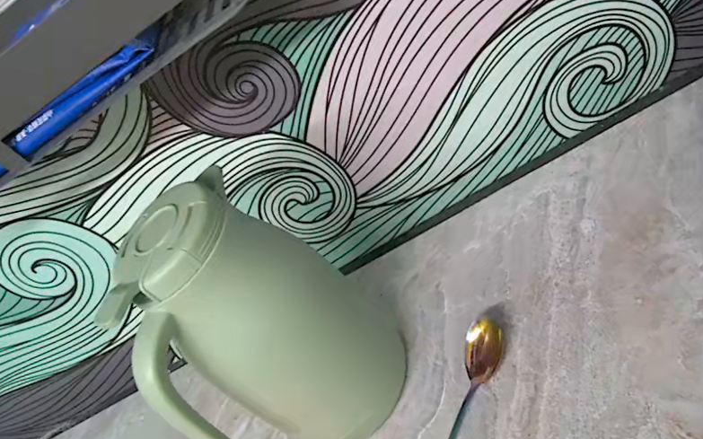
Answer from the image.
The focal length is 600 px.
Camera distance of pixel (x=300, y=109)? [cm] Around 58.6 centimetres
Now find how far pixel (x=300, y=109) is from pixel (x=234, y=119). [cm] Around 6.4 centimetres
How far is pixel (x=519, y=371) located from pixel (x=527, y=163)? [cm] Around 23.0 centimetres
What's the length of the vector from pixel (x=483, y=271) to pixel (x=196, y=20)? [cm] Around 31.0 centimetres
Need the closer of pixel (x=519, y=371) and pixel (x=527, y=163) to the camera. Pixel (x=519, y=371)
